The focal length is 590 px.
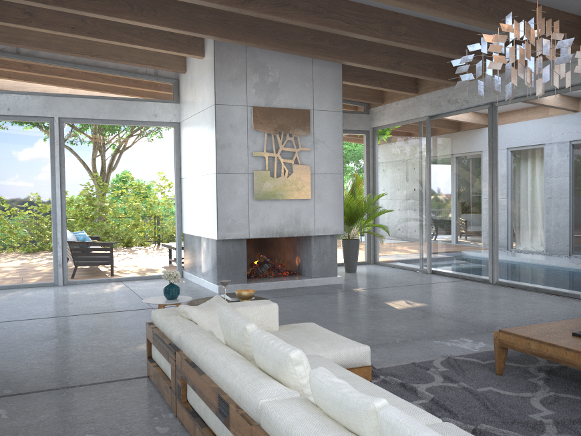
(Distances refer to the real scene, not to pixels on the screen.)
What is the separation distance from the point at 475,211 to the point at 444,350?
4.63 m

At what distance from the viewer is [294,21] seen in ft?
22.6

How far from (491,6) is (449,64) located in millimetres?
2677

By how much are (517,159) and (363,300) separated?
10.2ft

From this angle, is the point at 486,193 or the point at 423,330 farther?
the point at 486,193

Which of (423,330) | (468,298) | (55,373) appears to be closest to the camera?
(55,373)

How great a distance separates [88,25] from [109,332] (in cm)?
437

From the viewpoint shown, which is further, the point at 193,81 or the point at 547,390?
the point at 193,81

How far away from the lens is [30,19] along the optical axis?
308 inches

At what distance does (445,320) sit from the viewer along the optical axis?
6.33 metres

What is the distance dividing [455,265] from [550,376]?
5.55 metres

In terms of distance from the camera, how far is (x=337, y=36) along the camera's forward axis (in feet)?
27.7

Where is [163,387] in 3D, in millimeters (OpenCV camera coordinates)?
(-851, 1136, 3993)

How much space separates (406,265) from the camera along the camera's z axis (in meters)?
10.9

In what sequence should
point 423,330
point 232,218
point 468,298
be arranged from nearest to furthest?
point 423,330 < point 468,298 < point 232,218

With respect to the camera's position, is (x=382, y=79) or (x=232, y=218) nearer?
(x=232, y=218)

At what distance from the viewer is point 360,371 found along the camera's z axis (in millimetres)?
4177

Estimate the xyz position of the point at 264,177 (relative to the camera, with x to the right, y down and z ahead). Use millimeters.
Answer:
(-383, -593, 8643)

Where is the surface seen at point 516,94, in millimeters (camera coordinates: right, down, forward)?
(3173, -1734, 8224)

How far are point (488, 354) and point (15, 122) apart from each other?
7.83m

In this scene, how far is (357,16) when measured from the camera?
721 centimetres

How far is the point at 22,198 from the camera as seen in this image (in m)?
9.38

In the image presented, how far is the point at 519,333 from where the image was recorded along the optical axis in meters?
4.18
